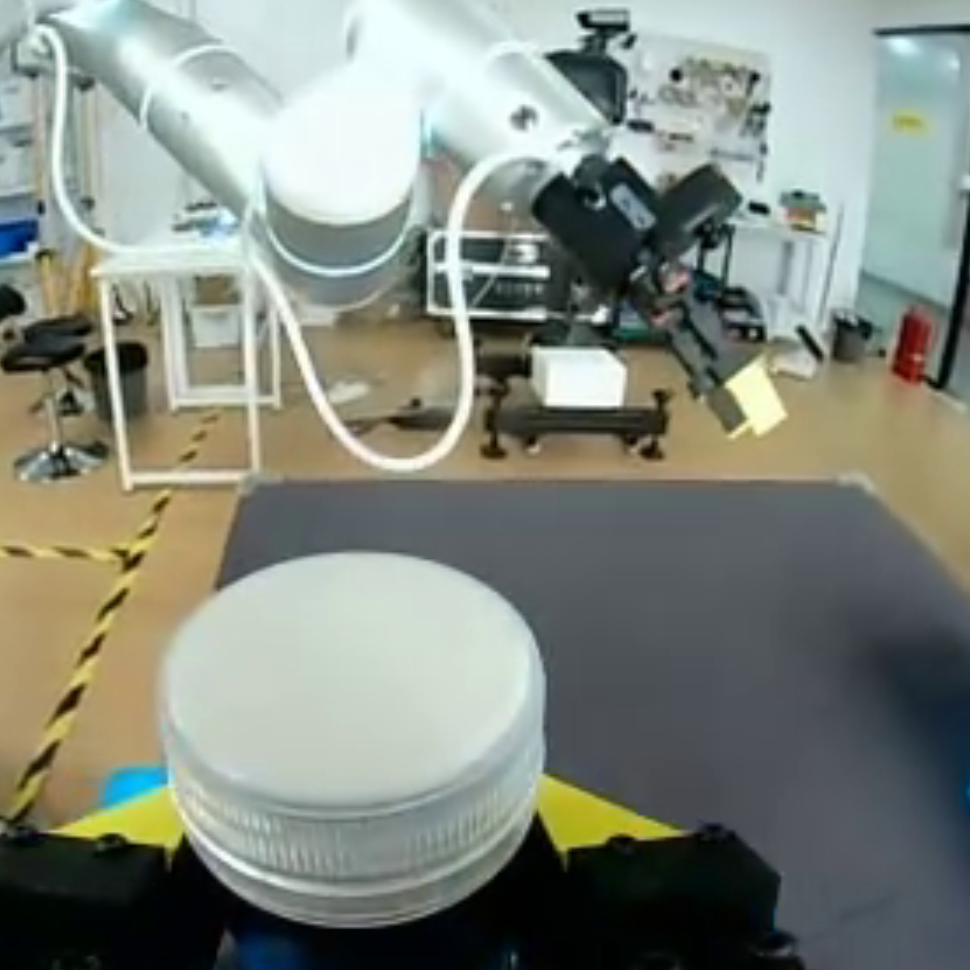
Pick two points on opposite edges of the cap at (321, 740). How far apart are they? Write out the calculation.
True span ≈ 4.0 cm
Endpoints: (162, 740), (541, 740)
Span in pixels = 541 - 162 = 379 px
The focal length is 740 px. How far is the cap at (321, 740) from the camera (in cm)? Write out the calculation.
Depth = focal length * true span / span in pixels = 740 * 4.0 / 379 = 7.8 cm
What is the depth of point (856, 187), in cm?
393.7
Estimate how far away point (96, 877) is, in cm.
7.4
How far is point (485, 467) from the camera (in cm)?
250.5
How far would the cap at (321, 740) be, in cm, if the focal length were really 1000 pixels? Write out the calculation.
Depth = focal length * true span / span in pixels = 1000 * 4.0 / 379 = 10.6 cm
